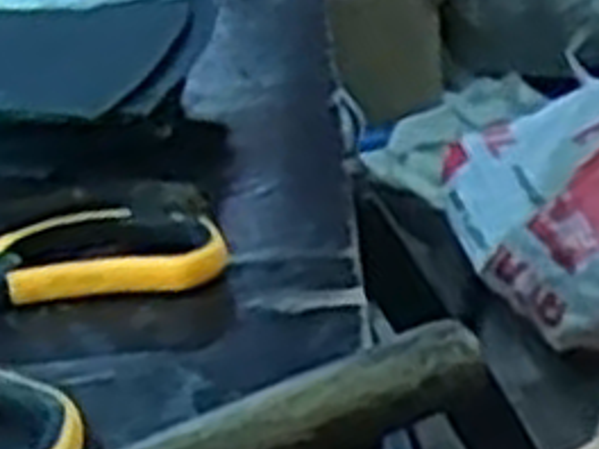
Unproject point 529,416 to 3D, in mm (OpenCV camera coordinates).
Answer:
(235, 197, 1682)

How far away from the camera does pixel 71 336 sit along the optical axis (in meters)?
0.472

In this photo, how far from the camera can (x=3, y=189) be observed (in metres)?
0.549

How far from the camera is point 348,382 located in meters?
0.406

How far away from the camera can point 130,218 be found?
0.513 meters

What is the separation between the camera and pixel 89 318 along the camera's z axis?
1.586ft

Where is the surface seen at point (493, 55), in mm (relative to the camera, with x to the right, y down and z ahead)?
(246, -216, 2088)

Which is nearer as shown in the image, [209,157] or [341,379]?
[341,379]

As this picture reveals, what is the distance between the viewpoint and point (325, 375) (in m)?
0.409

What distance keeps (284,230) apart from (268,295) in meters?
0.038

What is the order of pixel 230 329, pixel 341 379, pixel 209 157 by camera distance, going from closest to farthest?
pixel 341 379, pixel 230 329, pixel 209 157

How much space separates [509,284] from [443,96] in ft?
1.518

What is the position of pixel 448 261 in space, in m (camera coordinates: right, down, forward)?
(0.159, 0.040, 1.752)

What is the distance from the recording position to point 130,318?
482 mm

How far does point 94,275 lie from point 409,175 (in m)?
1.470

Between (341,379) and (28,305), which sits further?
(28,305)

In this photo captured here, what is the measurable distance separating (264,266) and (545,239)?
115.4 centimetres

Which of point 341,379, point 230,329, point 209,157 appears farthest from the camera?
point 209,157

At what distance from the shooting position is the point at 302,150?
22.31 inches

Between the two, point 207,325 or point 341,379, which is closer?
point 341,379

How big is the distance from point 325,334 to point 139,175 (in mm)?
118

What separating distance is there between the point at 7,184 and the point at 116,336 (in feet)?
0.340

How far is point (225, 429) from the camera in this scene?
15.47 inches
